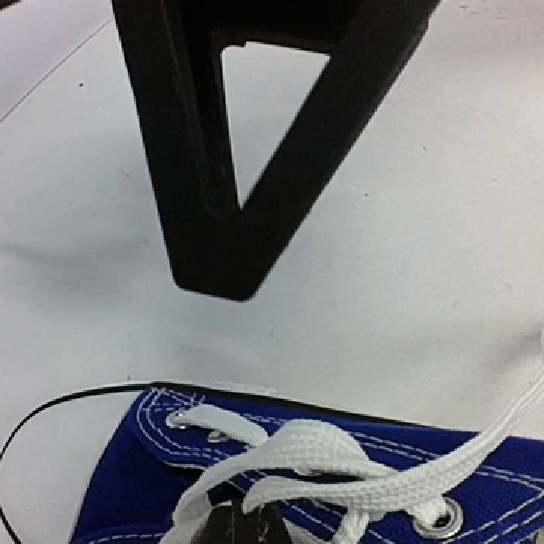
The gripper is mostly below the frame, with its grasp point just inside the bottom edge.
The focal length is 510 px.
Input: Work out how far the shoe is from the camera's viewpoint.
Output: about 83 mm
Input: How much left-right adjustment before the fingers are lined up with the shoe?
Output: right 33 mm
